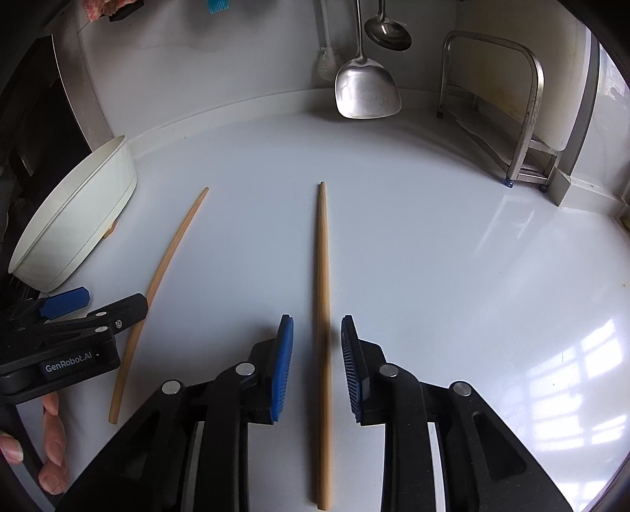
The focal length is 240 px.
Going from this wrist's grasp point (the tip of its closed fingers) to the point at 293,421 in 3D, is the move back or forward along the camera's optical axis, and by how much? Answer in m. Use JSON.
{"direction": "back", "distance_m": 0.023}

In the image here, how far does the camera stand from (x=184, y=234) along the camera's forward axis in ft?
0.642

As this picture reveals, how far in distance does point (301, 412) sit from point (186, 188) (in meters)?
0.263

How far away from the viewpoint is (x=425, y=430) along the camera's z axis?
0.049 m

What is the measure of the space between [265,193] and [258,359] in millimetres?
169

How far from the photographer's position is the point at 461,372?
0.358ft

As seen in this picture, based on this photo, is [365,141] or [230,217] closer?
[230,217]

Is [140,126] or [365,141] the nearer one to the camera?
[365,141]

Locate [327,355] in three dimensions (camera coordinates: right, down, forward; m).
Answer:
(0.006, 0.047, 0.126)

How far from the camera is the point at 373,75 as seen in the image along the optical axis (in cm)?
24.6

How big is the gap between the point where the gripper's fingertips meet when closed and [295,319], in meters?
0.019

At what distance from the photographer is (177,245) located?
189 millimetres

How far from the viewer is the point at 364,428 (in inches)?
3.96

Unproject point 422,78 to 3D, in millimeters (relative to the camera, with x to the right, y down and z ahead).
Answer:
(182, -327, 291)

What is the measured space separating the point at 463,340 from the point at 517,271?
3.22 inches

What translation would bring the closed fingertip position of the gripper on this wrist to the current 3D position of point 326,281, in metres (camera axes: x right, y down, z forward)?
(0.005, -0.028, 0.024)

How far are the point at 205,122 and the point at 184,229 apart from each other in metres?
0.295

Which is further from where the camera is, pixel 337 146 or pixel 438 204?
pixel 337 146

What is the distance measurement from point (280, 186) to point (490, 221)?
197 mm

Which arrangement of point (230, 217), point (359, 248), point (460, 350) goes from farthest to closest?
point (230, 217) → point (359, 248) → point (460, 350)

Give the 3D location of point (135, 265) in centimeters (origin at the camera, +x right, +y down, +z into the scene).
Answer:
(-17.2, -0.3, 18.3)

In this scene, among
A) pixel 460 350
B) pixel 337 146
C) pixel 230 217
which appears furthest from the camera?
pixel 337 146

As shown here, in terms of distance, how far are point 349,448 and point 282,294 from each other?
9.9cm

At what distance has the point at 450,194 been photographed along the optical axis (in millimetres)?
194

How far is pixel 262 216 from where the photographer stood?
0.645 feet

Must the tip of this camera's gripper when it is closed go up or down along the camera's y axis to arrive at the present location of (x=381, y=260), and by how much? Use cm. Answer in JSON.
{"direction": "up", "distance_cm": 4.2}

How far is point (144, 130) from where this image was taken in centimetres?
35.1
